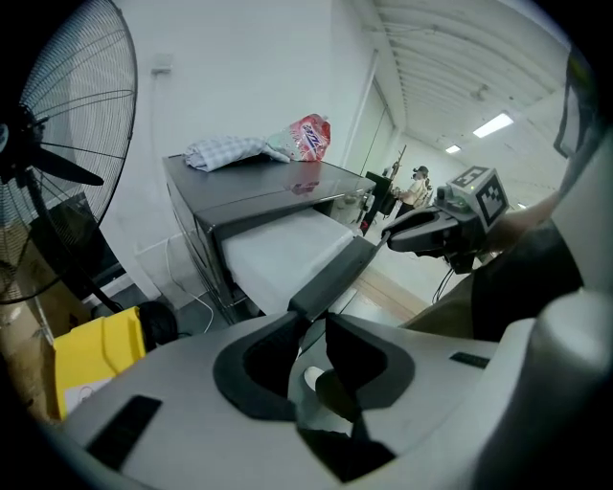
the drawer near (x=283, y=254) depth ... 0.145 metres
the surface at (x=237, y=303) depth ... 0.203 metres
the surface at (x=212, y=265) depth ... 0.155 metres
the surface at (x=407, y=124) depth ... 3.104 metres
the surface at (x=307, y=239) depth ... 0.167 metres
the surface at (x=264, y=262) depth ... 0.140 metres
